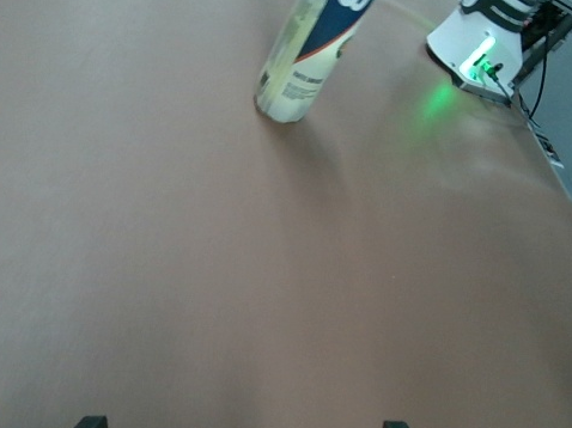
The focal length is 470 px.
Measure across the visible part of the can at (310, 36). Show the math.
Physical size ≈ 6.9 cm
Endpoints: (286, 23), (340, 54)
Size in the image = √((340 − 286)² + (54 − 23)²) = 62 px
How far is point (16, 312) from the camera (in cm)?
33.1
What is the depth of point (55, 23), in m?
0.514
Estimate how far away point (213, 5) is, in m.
0.685
